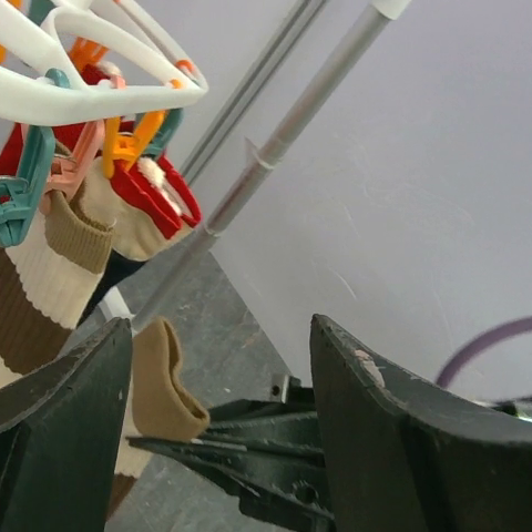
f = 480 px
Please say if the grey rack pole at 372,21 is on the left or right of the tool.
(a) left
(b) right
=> (b)
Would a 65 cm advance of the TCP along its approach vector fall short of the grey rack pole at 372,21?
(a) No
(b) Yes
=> (a)
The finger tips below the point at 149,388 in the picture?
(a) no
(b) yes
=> (a)
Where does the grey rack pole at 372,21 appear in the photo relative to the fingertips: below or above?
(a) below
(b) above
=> (b)
